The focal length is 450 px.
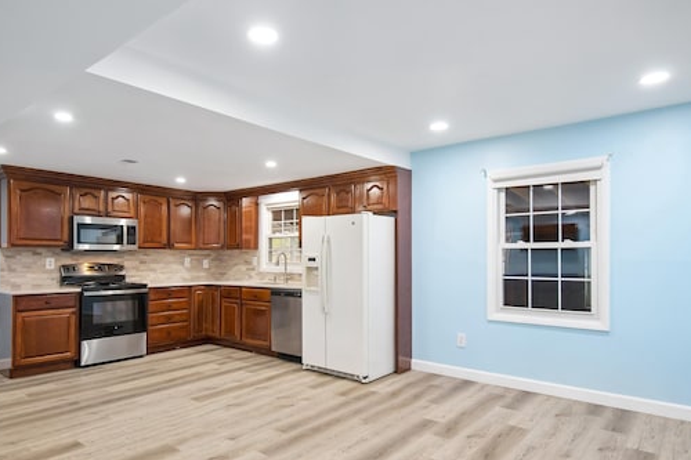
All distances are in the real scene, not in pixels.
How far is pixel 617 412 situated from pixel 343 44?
11.1 feet

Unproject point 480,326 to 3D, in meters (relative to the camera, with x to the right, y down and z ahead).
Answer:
(1.28, 0.93, 4.34)

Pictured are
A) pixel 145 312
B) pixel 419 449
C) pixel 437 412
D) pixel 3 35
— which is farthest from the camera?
pixel 145 312

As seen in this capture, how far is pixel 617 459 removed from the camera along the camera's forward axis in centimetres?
273

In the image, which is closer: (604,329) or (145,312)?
(604,329)

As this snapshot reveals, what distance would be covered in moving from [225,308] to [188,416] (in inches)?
107

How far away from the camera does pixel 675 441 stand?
2986 millimetres

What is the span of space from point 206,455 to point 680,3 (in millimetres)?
3418

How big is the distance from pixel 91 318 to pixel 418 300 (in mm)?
3587

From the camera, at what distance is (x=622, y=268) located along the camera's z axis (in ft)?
12.0

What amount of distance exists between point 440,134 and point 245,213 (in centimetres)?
326

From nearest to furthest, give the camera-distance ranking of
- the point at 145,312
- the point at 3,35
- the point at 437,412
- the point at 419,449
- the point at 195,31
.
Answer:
the point at 3,35, the point at 195,31, the point at 419,449, the point at 437,412, the point at 145,312

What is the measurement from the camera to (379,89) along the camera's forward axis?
121 inches

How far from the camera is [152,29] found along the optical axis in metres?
2.27

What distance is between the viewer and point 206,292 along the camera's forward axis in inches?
245

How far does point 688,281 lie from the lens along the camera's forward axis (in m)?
3.39

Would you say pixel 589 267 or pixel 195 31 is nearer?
pixel 195 31

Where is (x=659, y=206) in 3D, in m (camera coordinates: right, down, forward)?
(2.39, -0.17, 3.53)

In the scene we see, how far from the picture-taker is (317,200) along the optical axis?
214 inches

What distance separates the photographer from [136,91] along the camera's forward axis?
2616mm

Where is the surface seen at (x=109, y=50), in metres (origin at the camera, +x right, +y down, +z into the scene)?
(-1.03, -0.78, 1.99)

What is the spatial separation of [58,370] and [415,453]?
3960 millimetres

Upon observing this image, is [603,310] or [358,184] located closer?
[603,310]
